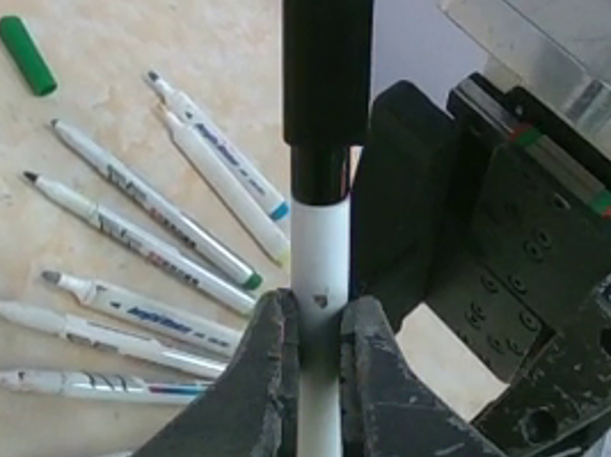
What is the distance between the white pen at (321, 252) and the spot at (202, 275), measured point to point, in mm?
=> around 301 millimetres
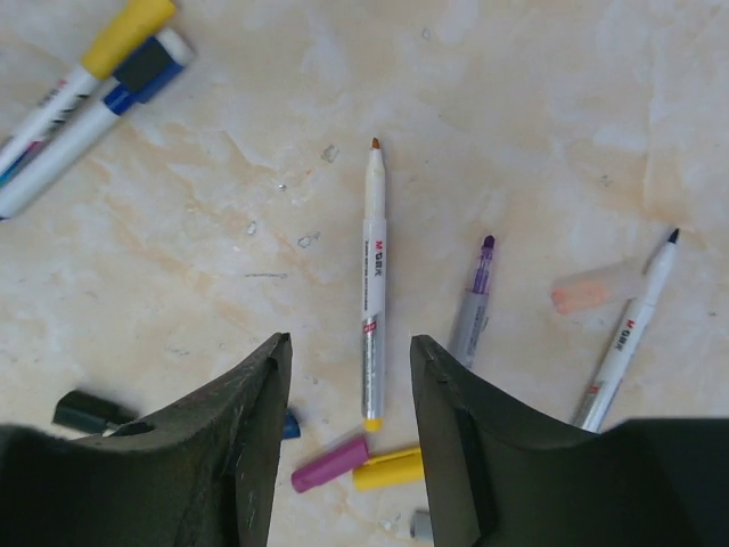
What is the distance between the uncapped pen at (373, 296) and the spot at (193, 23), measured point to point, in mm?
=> around 134 millimetres
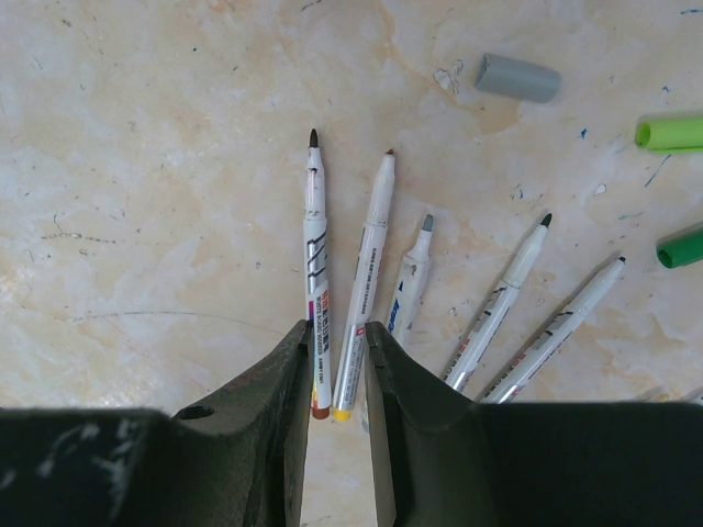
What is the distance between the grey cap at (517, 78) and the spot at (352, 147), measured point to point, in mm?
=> around 68 millimetres
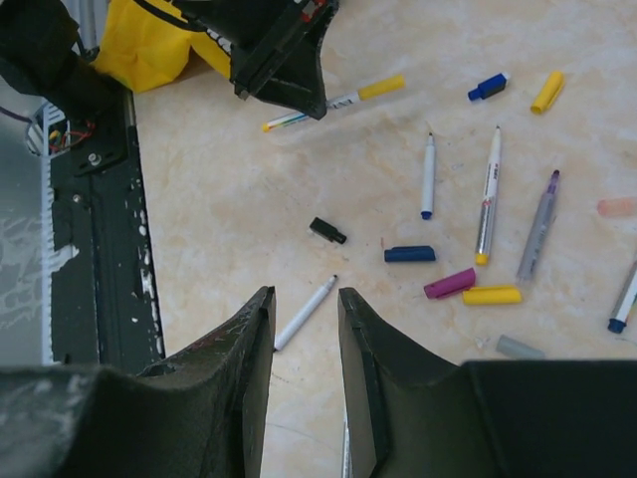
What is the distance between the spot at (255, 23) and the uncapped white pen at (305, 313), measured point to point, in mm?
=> around 224 millimetres
